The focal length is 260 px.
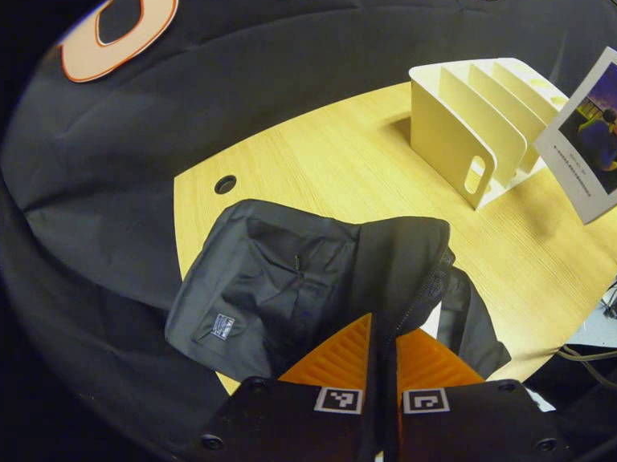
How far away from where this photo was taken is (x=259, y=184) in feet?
1.739

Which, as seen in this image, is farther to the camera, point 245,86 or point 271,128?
point 271,128

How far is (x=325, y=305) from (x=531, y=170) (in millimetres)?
489

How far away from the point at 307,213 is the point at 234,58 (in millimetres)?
385

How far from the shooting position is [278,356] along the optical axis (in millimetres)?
312

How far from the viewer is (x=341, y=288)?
0.326 meters

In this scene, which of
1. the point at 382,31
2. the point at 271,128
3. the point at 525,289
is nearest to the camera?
the point at 525,289

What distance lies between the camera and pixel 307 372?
8.9 centimetres

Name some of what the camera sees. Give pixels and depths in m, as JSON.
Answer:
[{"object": "schoolbag", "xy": [312, 285], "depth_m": 0.338}]

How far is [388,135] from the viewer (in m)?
0.511

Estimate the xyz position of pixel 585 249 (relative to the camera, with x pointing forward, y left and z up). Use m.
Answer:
(0.272, -0.513, -0.054)

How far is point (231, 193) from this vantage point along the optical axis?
53.8 centimetres

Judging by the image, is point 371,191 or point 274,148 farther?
point 274,148

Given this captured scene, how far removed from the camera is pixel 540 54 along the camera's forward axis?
0.393 metres

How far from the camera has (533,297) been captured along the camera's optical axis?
283mm

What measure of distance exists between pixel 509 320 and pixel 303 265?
33.2 centimetres

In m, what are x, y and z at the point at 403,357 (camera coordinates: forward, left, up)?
(0.094, -0.037, -0.063)

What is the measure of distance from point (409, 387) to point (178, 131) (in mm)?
616
